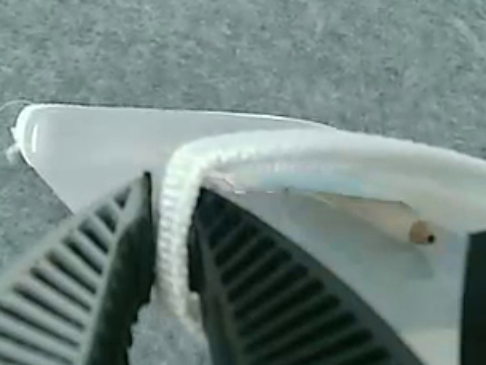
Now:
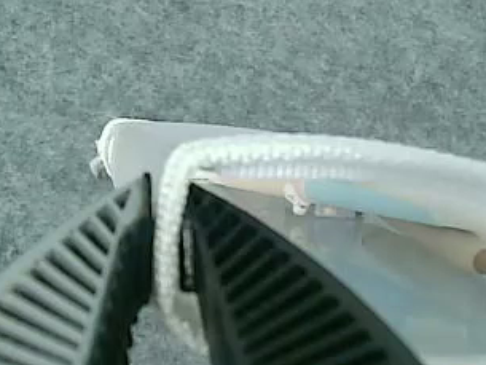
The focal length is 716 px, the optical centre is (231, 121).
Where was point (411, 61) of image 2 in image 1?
[313, 15]
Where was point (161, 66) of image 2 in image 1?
[61, 50]
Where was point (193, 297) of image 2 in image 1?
on the gripper
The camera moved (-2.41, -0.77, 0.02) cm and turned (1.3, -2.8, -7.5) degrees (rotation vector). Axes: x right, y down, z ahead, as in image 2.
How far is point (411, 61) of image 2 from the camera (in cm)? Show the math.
In image 1: (313, 15)
Lens distortion: small
Corrected for the turn = (313, 15) rotated by (-1.3, 2.8, 7.5) degrees = (360, 45)
Parallax in x = 360 - 411 = -51 px
Pixels from centre = 360 - 231 = 129 px
Depth = (focal length × move right - pixels from centre × move ahead) / parallax = (716 × (-2.41) - 129 × 0.02) / (-51) = (-1725.56 - 2.58) / (-51) = -1728.14 / (-51) = 33.9 cm
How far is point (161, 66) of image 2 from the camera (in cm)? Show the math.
In image 1: (61, 50)
Lens distortion: small
Corrected for the turn = (61, 50) rotated by (-1.3, 2.8, 7.5) degrees = (107, 48)
Parallax in x = 107 - 161 = -54 px
Pixels from centre = 107 - 231 = -124 px
Depth = (focal length × move right - pixels from centre × move ahead) / parallax = (716 × (-2.41) - (-124) × 0.02) / (-54) = (-1725.56 - (-2.48)) / (-54) = -1723.08 / (-54) = 31.9 cm
